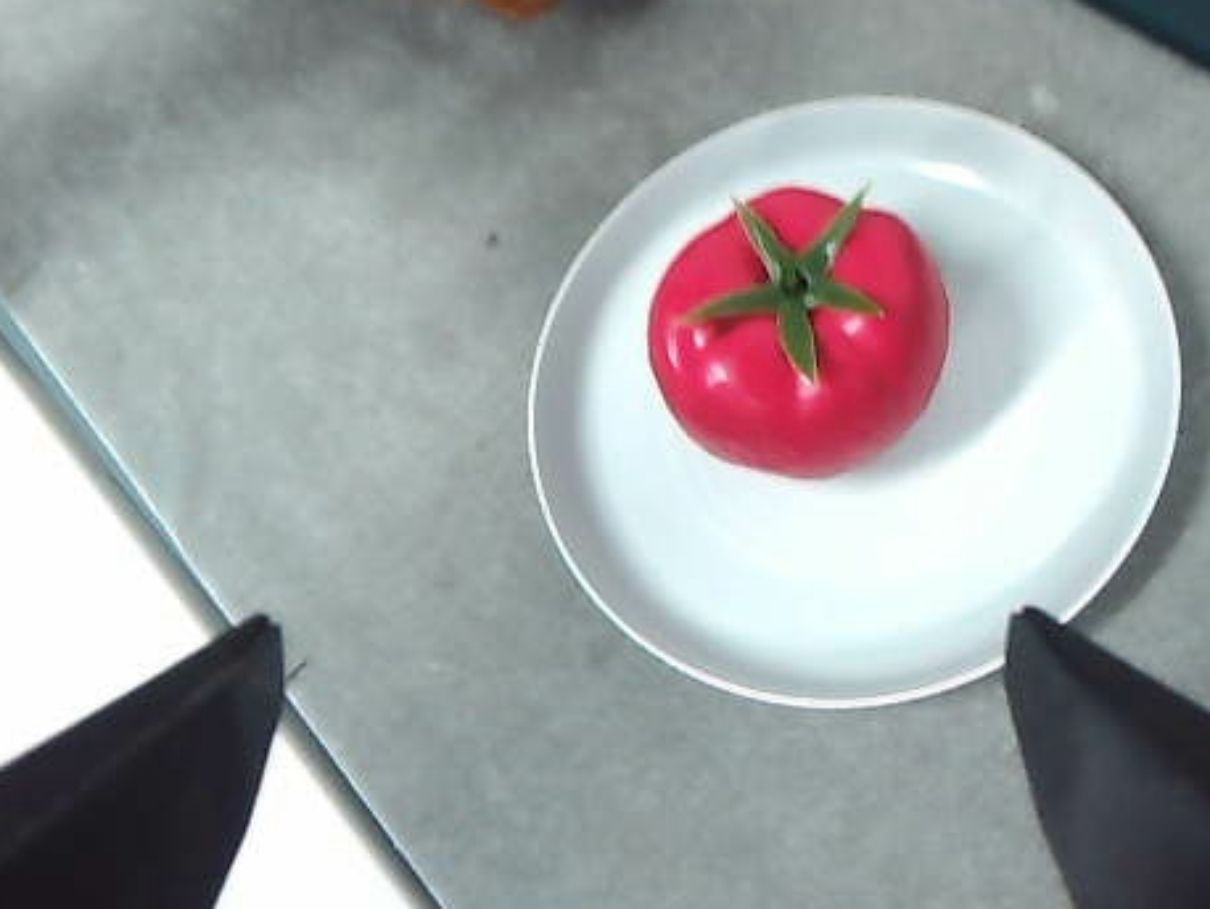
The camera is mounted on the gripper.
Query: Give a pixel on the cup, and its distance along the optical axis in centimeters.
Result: can't see any cup
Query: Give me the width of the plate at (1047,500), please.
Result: 18.6 centimeters
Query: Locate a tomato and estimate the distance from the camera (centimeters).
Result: (801,339), 29.9 centimeters
